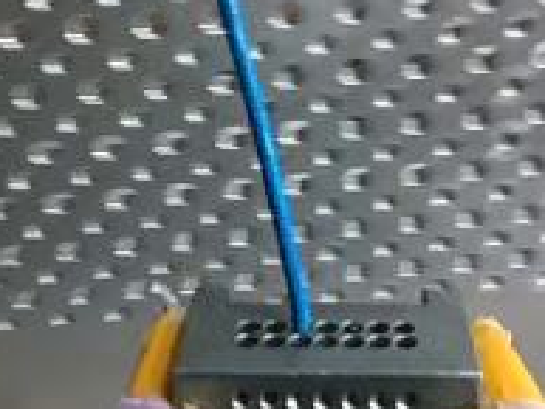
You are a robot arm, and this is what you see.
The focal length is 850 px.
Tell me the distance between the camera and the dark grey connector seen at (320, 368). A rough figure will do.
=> 0.11 meters
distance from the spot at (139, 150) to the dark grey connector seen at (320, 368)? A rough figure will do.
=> 0.18 meters
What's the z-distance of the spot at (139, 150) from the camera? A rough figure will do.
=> 0.27 meters
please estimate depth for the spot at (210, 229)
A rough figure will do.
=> 0.29 meters
